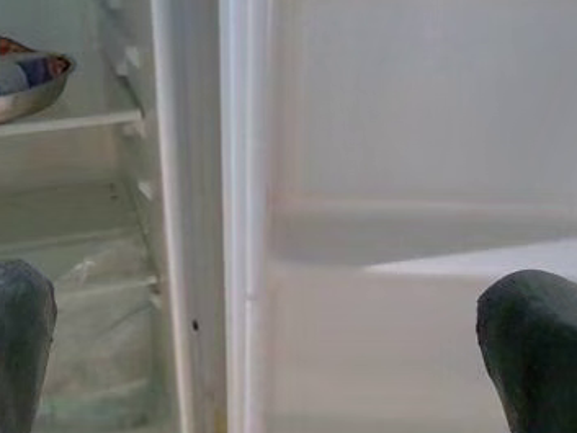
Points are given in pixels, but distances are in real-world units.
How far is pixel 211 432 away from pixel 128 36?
379 millimetres

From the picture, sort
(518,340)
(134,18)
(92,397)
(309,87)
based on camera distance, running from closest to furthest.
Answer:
1. (518,340)
2. (309,87)
3. (134,18)
4. (92,397)

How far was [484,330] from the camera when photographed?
0.105 meters

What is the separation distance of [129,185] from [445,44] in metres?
0.477

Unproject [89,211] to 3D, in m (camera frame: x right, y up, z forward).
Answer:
(-0.251, 0.005, 0.811)

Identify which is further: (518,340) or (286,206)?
(286,206)

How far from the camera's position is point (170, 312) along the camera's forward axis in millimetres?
612

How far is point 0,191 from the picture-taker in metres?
0.819

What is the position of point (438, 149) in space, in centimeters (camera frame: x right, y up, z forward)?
(9.1, 4.1, 42.9)

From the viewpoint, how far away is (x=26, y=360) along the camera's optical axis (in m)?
0.084

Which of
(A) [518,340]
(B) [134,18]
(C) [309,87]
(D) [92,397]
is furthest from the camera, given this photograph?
(D) [92,397]

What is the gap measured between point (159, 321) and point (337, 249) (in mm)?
323

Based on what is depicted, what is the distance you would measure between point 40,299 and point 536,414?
0.069 meters

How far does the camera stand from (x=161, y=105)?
0.502 meters

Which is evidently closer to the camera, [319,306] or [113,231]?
[319,306]

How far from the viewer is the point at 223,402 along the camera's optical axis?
22.99 inches

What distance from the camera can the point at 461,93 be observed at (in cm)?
41.0

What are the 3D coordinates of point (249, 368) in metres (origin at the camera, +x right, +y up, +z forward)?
(-0.029, -0.109, 0.469)

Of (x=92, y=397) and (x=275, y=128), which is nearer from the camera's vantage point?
(x=275, y=128)

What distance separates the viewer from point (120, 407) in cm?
74.9

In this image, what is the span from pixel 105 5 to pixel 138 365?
393mm

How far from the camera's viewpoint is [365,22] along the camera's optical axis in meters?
0.362

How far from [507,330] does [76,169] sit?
2.645 ft
